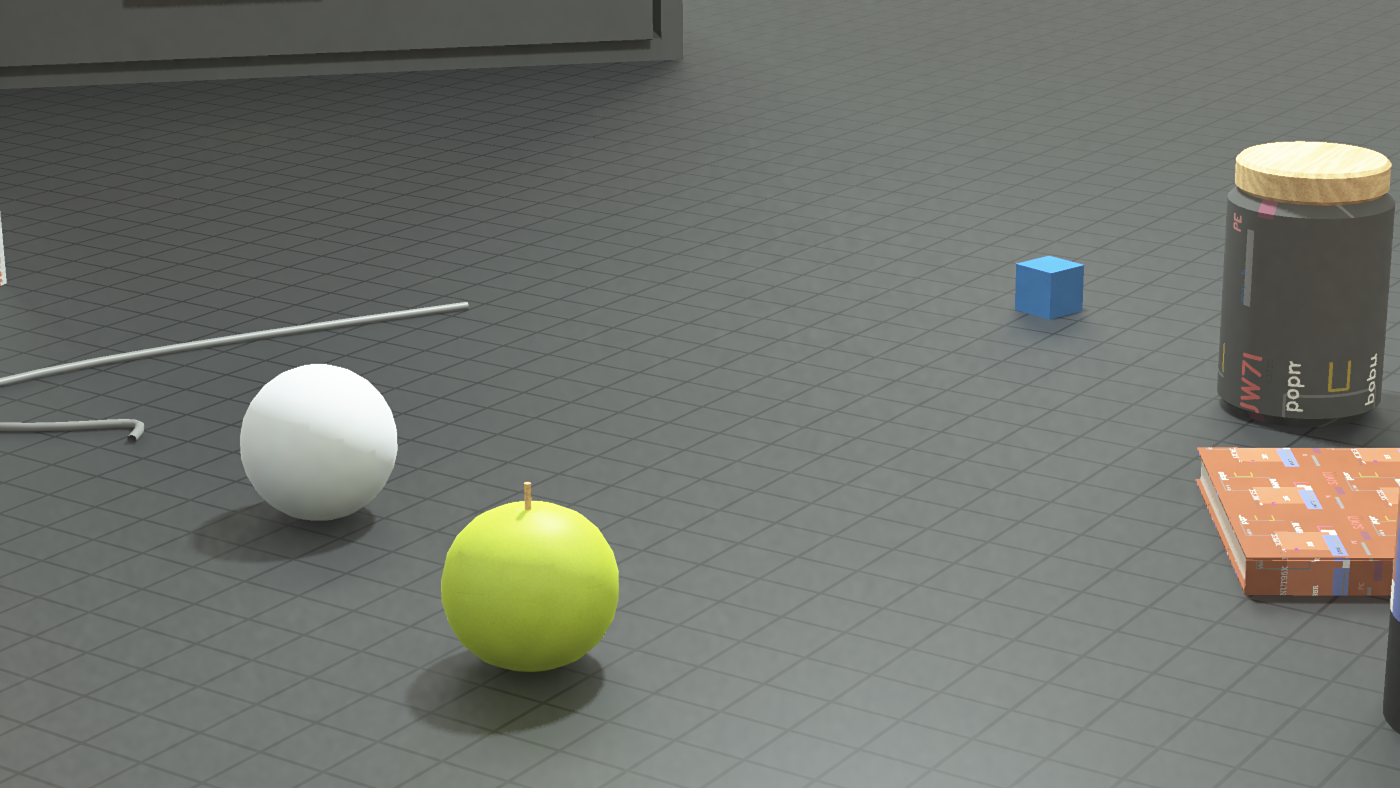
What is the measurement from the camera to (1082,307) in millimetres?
1453

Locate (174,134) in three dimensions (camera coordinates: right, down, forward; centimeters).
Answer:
(-37.1, -18.3, 189.8)

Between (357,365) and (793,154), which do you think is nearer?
(357,365)

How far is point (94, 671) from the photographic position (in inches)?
39.49

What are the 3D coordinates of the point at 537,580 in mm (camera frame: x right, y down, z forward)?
(-58, 67, 967)

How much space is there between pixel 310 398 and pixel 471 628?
185mm

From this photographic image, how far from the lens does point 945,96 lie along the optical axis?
2.005m

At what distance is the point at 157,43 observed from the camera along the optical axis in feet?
6.753

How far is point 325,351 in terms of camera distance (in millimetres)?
1393

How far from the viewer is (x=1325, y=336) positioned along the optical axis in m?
1.244

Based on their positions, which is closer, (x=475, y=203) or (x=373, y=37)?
(x=475, y=203)

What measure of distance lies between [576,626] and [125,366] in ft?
1.564

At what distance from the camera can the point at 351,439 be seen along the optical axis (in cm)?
112.1

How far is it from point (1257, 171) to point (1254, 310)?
65mm

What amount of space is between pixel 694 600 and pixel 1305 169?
1.231 feet

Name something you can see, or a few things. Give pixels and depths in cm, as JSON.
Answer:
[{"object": "block", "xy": [1049, 287], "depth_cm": 143.4}]

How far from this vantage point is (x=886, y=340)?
55.27 inches

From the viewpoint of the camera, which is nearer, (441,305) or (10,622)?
(10,622)
